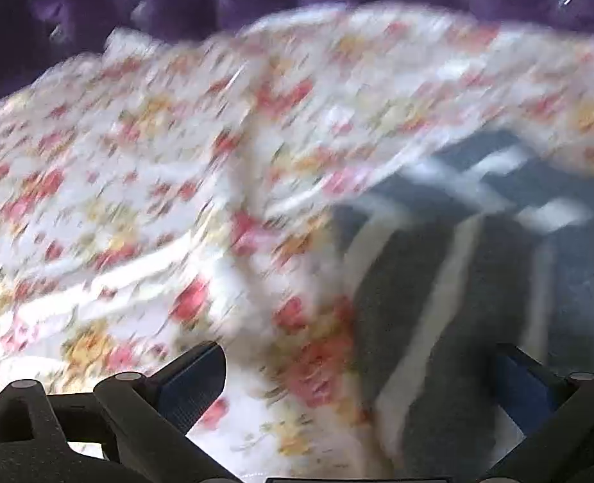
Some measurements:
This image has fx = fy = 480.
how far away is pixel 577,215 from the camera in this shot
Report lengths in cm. ~19.4 centimetres
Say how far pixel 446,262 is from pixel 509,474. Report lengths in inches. ~4.7 inches
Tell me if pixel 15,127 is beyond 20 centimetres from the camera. yep
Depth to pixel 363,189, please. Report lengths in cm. ~24.4 centimetres
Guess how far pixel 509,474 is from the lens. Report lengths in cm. ~6.1 centimetres
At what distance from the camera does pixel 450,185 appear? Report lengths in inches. ~8.7 inches
